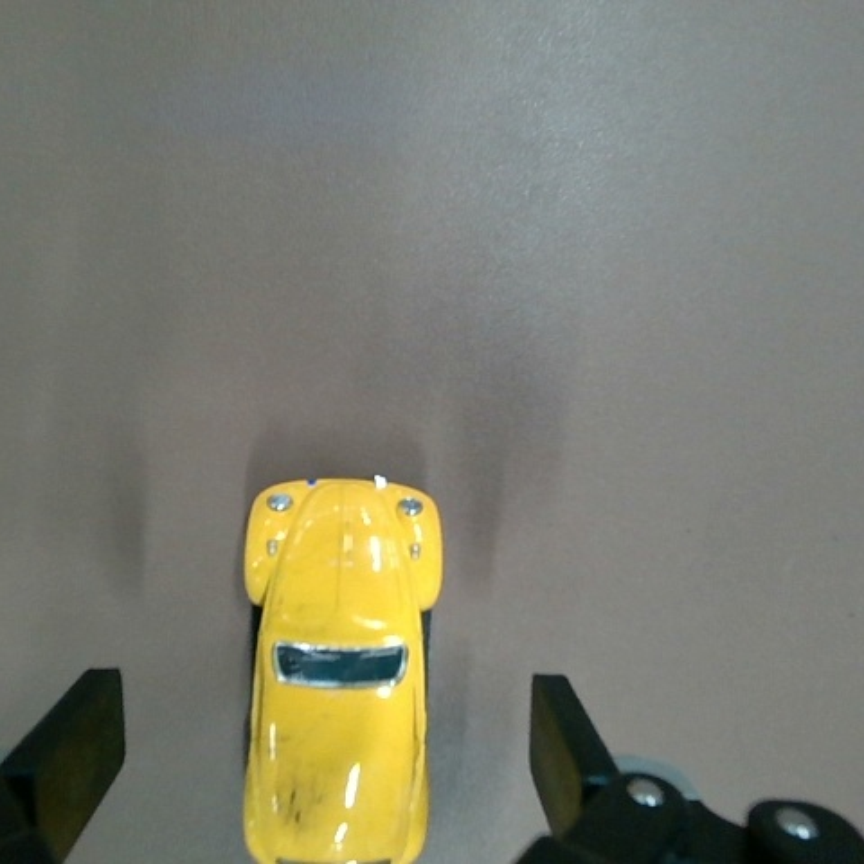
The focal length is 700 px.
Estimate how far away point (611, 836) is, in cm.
9.5
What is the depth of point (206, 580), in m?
0.177
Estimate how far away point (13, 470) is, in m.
0.172
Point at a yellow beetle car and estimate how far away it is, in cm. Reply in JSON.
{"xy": [344, 553], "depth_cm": 15.4}
